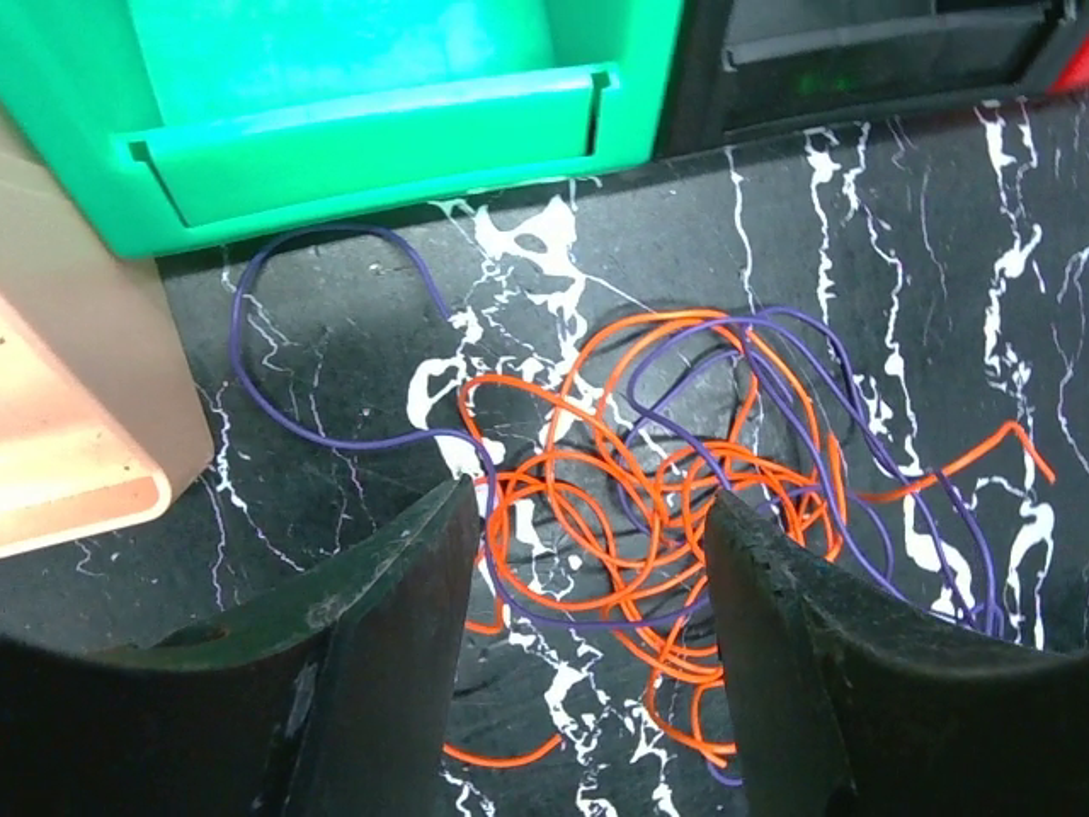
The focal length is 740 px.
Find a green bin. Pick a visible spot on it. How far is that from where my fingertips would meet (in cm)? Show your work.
Where the fingertips would meet: pixel (584, 503), depth ≈ 14.9 cm
Green bin: pixel (176, 154), depth ≈ 13.8 cm
Forward = object depth − fingertip depth = 13.8 − 14.9 = -1.1 cm
Right of the fingertips ≈ -7.7 cm
Down from the fingertips ≈ -6.7 cm
Distance = √(forward² + right² + down²) = √((-1.1)² + (-7.7)² + (-6.7)²) = 10.3 cm
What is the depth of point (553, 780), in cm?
23.5
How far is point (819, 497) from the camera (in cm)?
24.1
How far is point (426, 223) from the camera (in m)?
0.197
